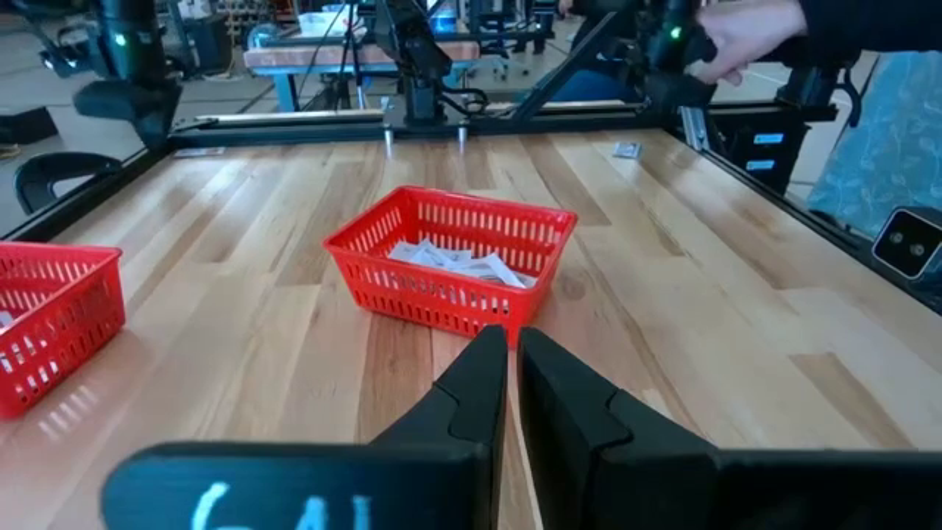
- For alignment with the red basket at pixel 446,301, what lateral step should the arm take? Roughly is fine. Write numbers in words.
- Left by three centimetres
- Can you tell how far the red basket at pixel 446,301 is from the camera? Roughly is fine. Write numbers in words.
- Thirty centimetres
